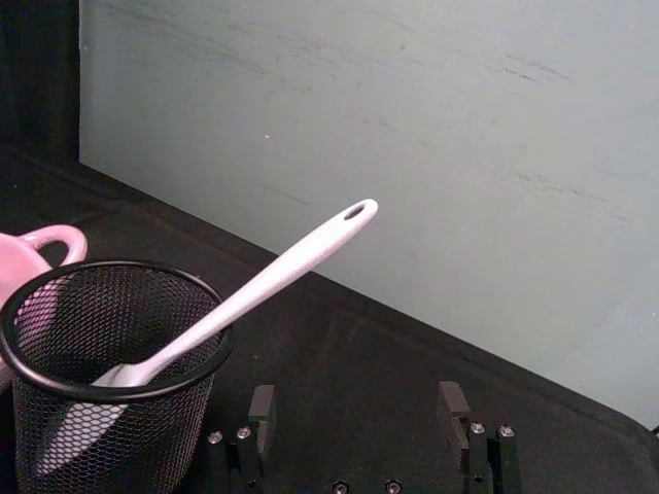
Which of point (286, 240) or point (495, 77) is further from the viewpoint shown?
point (286, 240)

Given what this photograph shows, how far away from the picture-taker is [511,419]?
13.54 inches

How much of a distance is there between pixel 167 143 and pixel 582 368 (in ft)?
2.907

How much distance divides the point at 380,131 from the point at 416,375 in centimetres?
44.0

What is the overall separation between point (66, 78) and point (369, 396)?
820 mm

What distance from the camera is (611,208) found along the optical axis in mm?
611

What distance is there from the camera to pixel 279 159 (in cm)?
74.3

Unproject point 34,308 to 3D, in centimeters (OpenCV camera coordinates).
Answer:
(-13.6, 2.8, 18.6)

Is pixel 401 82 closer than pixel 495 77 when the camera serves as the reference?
No

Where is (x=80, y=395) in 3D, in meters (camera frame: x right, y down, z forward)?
(-0.091, 0.054, 0.147)

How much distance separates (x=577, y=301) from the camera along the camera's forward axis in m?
0.675

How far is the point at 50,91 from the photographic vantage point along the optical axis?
0.765 metres

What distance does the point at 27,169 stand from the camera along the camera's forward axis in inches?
17.35

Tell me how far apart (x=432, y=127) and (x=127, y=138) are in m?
0.610

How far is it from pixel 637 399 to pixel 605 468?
0.496 m

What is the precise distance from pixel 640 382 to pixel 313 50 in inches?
31.13

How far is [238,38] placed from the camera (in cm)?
68.8

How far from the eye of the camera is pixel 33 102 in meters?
0.768

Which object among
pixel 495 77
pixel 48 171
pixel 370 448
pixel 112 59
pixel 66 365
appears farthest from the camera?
pixel 112 59

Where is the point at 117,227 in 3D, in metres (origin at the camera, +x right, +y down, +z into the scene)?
(-0.209, -0.020, 0.400)

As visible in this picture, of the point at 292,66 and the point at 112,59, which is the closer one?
the point at 292,66

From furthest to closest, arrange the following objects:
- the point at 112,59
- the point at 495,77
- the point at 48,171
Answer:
the point at 112,59 → the point at 495,77 → the point at 48,171

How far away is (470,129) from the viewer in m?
0.630
